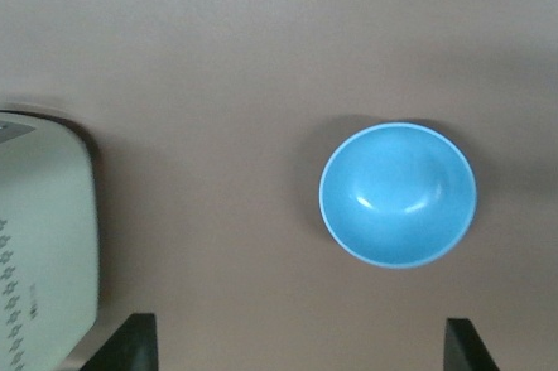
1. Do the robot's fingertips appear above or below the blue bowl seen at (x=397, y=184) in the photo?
below
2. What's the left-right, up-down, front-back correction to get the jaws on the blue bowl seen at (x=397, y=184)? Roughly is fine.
right: 7 cm, then up: 1 cm, then forward: 31 cm
